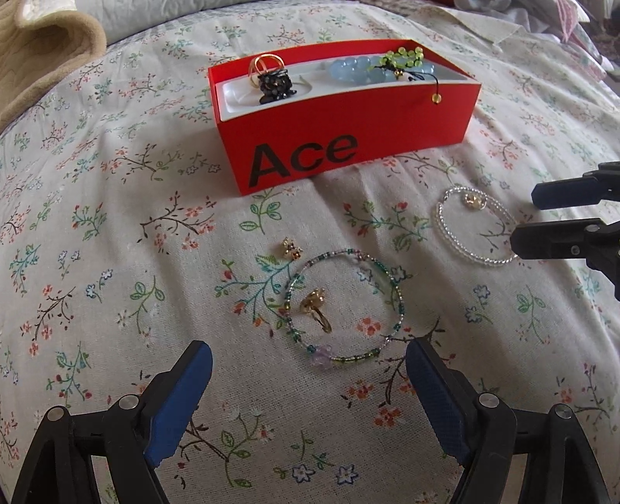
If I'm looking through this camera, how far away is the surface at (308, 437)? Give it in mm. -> roughly 106 millimeters
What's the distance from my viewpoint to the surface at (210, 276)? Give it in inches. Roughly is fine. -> roughly 6 inches
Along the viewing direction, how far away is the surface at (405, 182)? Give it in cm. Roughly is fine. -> roughly 17 centimeters
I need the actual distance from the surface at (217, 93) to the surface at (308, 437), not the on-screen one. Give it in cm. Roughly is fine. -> roughly 20 centimeters
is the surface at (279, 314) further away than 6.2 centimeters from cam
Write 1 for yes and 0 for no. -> 1
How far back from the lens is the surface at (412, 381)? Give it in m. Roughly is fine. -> roughly 0.10 meters
